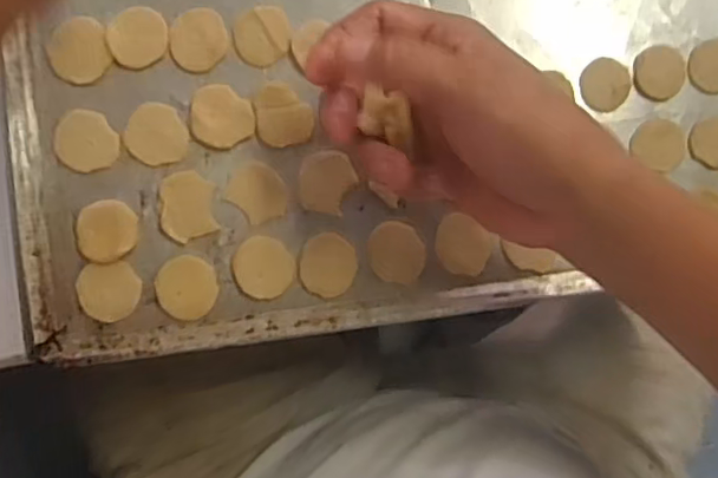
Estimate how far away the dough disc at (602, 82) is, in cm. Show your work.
Edge pixels: (605, 57), (605, 113)
Physical size: about 3.2 cm
Apparent size = 113 - 57 = 56 px
Focal length: about 700 px
Depth = focal length * physical size / apparent size = 700 * 3.2 / 56 = 40.0 cm
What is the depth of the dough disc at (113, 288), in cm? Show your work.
Edge pixels: (75, 290), (143, 290)
Physical size: about 3.3 cm
Apparent size = 143 - 75 = 68 px
Depth = focal length * physical size / apparent size = 700 * 3.3 / 68 = 34.0 cm
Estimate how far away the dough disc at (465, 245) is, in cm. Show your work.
Edge pixels: (436, 229), (489, 260)
Physical size: about 3.3 cm
Apparent size = sqrt((489 - 436)^2 + (260 - 229)^2) = 61 px
Depth = focal length * physical size / apparent size = 700 * 3.3 / 61 = 37.9 cm
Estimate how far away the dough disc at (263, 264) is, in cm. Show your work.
Edge pixels: (263, 235), (263, 301)
Physical size: about 3.4 cm
Apparent size = 301 - 235 = 66 px
Depth = focal length * physical size / apparent size = 700 * 3.4 / 66 = 36.1 cm
